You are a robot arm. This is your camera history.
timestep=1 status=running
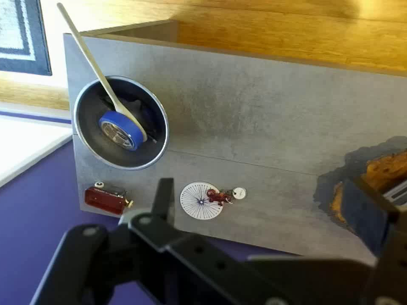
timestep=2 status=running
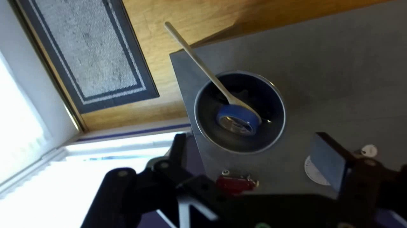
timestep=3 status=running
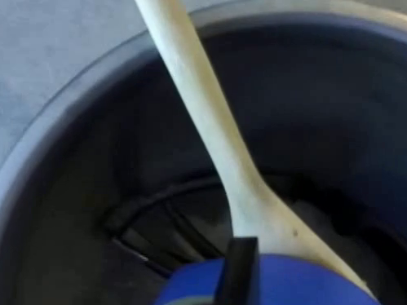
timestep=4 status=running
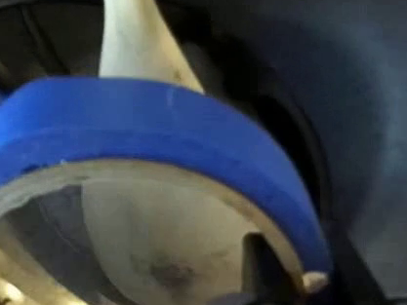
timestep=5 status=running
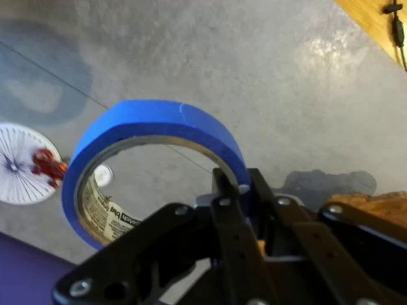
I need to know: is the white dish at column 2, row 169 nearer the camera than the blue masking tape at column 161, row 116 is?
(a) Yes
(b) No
b
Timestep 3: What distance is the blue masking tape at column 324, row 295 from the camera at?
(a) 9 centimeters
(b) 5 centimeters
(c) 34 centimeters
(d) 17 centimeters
d
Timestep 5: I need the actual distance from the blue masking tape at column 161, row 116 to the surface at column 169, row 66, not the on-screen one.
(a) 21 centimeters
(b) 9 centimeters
a
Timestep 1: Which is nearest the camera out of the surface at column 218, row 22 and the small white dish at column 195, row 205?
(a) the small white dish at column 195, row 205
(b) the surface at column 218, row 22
a
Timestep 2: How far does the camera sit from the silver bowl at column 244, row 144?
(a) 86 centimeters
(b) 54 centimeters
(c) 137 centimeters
b
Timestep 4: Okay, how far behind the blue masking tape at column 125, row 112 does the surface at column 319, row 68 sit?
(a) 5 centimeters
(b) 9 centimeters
b
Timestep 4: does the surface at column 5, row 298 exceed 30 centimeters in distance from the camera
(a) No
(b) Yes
a
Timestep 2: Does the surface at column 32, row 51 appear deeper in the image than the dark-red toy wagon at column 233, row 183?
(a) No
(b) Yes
b
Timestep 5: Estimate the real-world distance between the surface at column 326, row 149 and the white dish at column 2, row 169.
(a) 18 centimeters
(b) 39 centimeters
b
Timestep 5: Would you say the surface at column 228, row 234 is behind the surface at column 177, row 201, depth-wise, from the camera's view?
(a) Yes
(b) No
b
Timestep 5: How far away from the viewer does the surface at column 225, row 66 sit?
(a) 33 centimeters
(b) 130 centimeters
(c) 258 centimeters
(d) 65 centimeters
a
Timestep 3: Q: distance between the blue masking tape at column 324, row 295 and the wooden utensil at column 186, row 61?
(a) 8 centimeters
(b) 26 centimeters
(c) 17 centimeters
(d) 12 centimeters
a
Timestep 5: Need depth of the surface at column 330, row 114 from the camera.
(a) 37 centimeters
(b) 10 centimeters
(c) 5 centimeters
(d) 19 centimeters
a
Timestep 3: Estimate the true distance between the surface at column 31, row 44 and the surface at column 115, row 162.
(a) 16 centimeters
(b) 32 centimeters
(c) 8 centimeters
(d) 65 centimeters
c
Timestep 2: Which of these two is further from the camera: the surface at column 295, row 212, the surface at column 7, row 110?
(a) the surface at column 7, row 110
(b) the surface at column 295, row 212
a
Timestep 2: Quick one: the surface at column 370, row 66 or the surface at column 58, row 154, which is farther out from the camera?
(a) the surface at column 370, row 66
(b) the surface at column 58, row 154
b
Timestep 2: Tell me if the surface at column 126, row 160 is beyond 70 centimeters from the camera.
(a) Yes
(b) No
a
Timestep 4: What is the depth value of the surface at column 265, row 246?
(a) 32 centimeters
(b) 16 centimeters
b
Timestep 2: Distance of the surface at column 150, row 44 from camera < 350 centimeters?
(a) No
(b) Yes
b
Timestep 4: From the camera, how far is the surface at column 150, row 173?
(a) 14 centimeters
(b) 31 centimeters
a
